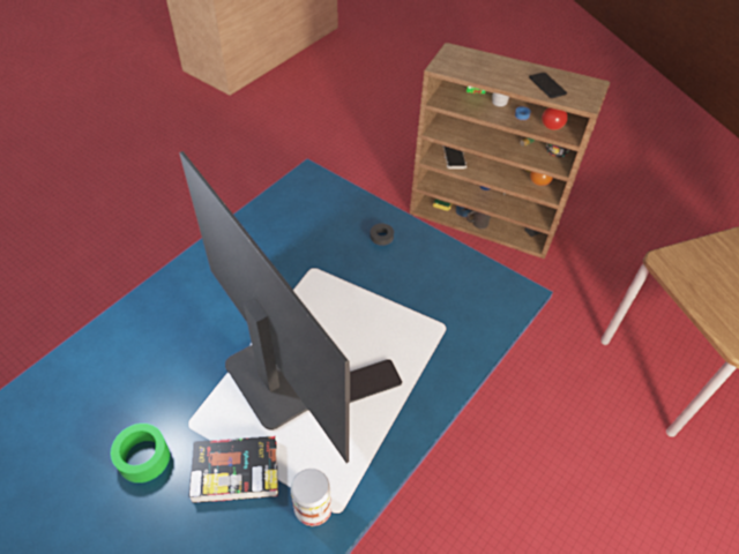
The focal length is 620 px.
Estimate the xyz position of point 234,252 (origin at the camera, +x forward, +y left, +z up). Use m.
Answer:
(1.187, 0.261, 0.048)

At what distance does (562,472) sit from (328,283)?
1.019m

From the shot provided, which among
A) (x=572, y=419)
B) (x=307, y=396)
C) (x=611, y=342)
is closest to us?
(x=307, y=396)

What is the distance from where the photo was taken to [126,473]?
1220mm

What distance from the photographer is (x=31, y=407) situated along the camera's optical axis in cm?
135.0

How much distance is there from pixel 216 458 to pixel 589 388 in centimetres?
143.1

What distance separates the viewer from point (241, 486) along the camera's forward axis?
1.224m

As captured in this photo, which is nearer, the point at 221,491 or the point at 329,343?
the point at 329,343

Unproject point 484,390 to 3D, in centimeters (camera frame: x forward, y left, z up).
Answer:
(218.4, -39.7, -39.5)

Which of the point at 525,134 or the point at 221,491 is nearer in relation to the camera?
the point at 221,491

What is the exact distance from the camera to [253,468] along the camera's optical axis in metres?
1.249

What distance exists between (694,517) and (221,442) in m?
1.487

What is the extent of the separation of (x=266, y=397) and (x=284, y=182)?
0.727 metres

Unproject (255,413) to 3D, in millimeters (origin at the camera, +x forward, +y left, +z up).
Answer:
(1348, 250, -300)

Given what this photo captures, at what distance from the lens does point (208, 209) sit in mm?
1217

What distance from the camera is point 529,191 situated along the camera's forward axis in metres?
2.418

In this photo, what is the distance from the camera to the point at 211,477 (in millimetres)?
1234

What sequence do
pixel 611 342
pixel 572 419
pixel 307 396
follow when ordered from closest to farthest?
1. pixel 307 396
2. pixel 572 419
3. pixel 611 342

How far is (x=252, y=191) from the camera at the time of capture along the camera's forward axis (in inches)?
110.72

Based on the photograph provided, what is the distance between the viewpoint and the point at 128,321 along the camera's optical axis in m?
1.509

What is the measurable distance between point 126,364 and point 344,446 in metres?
0.614

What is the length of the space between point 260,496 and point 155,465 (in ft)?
0.729

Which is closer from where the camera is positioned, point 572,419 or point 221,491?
point 221,491
